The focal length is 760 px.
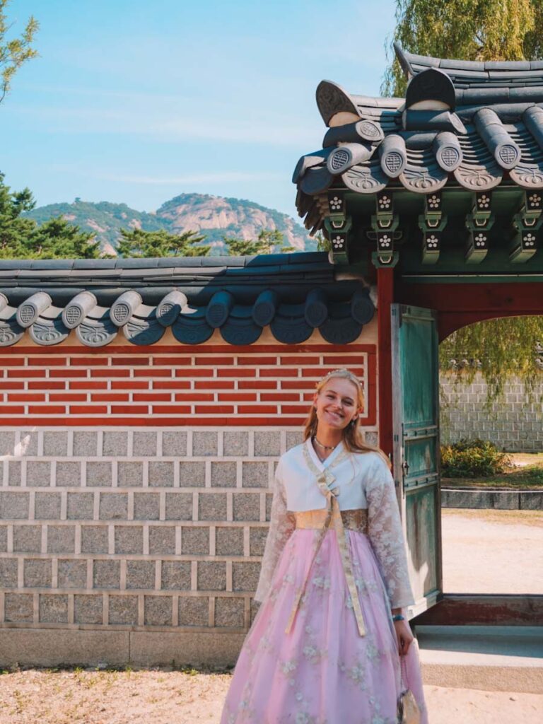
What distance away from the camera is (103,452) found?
4.88 meters

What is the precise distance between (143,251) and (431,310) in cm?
2933

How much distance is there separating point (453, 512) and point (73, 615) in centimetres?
779

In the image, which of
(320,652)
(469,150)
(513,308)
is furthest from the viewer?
(513,308)

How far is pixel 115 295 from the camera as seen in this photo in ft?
16.1

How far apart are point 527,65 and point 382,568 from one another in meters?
3.82

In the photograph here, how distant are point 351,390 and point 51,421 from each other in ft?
8.48

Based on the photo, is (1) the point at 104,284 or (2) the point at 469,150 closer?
(2) the point at 469,150

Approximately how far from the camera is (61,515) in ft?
16.0

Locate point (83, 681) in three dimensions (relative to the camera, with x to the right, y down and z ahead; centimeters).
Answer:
(-113, 192, 456)

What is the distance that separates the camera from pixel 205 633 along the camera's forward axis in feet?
15.7

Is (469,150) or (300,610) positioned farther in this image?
(469,150)

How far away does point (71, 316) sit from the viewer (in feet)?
15.2

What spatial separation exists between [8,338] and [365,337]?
2.21 metres

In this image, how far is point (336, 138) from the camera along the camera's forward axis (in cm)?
407

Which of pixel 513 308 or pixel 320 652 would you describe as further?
pixel 513 308

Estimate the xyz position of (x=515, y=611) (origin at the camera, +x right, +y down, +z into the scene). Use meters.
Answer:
(1.61, 1.65, 5.01)

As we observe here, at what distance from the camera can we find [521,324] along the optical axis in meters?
11.9

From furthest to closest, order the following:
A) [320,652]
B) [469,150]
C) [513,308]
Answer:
[513,308] > [469,150] > [320,652]

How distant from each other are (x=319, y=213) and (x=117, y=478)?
210cm

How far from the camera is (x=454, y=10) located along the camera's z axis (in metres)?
11.8

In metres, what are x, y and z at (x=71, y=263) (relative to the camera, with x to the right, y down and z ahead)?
(-1.40, -0.69, 5.30)

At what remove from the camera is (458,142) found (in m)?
4.01
